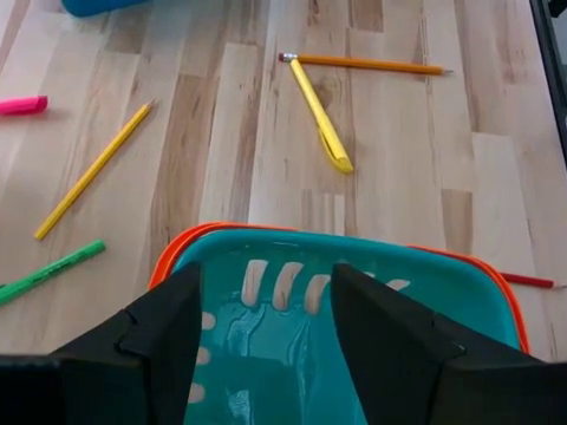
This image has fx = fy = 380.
For the yellow pencil at <126, 130> to end up at the yellow-orange pencil at <369, 64>, does it shift right or left?
right

To drag the yellow-orange pencil at <369, 64> across to the yellow pencil at <126, 130>, does it go up or down in the image?
down

